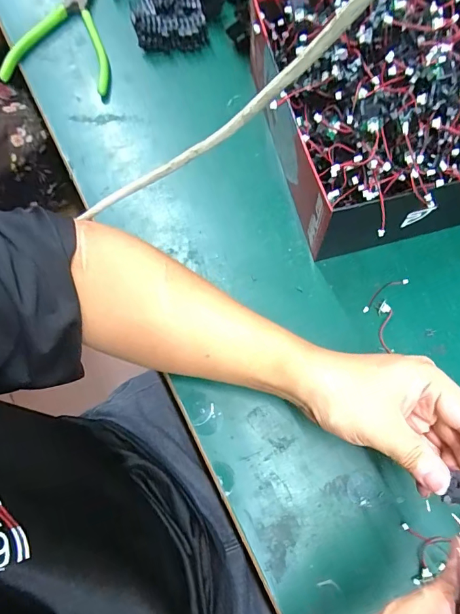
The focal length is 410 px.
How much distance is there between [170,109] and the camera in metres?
0.479

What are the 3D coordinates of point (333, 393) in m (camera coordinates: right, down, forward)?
(0.073, 0.061, 0.279)

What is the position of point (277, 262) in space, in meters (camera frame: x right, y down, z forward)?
(0.048, -0.042, 0.414)

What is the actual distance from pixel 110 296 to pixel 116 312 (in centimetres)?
1.3

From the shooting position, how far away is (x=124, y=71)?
493mm

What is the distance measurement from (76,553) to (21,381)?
0.424 feet

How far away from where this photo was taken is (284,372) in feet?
0.981

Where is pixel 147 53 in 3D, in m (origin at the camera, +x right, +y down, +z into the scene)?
(-0.086, -0.268, 0.491)

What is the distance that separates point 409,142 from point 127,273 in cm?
23.7

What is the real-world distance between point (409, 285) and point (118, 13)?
43.2 cm

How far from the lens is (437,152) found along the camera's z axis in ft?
1.098

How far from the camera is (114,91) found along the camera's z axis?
484 millimetres

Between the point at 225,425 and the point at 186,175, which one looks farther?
the point at 186,175

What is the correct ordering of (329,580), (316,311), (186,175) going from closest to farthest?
(329,580) < (316,311) < (186,175)

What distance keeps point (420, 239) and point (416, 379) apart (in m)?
0.201

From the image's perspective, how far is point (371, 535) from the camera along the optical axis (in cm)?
32.3

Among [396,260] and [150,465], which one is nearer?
[396,260]

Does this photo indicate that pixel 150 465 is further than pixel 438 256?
Yes

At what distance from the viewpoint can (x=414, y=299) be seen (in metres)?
0.389

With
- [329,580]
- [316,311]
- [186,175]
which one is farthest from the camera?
[186,175]

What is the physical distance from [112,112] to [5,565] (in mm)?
428

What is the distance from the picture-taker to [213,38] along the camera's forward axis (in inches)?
19.32

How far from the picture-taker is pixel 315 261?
410 mm
